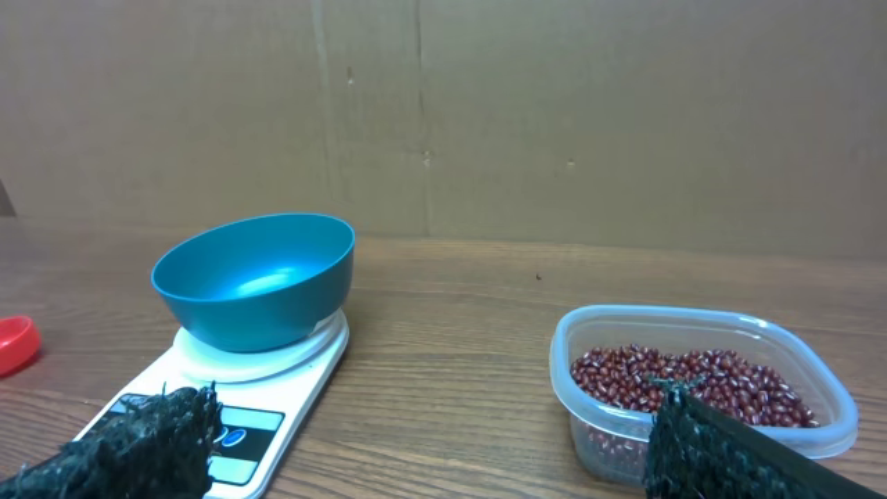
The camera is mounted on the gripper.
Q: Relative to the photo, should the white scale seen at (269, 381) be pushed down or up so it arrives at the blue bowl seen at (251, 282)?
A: up
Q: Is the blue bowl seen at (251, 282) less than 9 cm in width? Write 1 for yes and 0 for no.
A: 0
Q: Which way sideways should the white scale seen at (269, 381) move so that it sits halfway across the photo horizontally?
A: right
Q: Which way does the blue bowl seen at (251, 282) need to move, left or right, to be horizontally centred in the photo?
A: right
